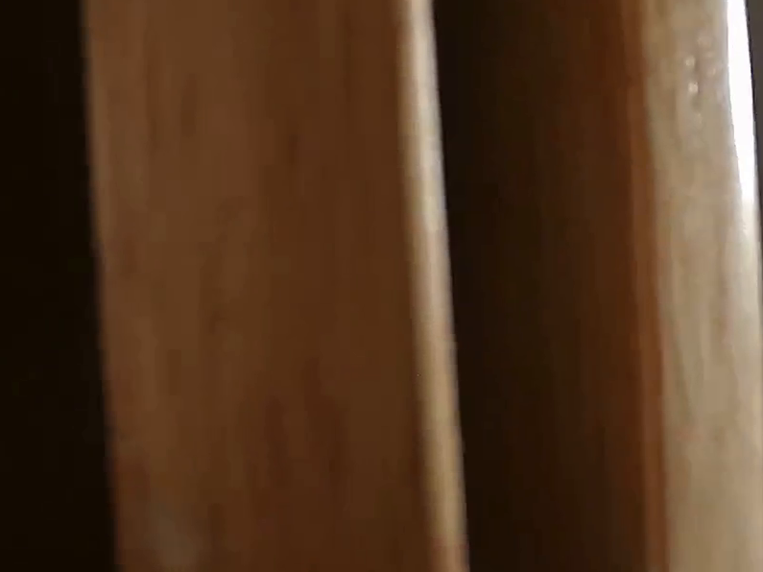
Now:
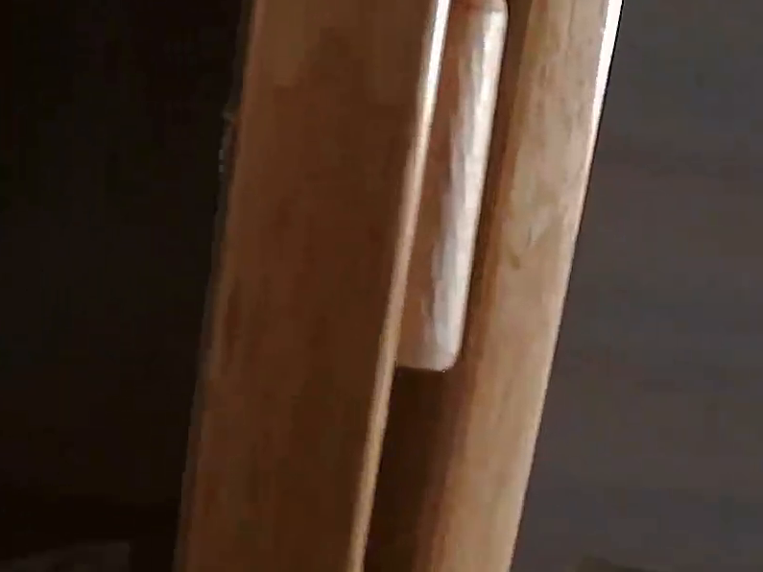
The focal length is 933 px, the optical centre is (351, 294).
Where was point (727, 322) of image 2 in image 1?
out of view
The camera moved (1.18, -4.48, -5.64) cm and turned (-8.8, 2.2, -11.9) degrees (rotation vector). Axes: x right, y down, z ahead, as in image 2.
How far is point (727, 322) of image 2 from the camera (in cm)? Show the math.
In image 1: out of view, so can't triangulate
Depth by eye: about 107.7 cm
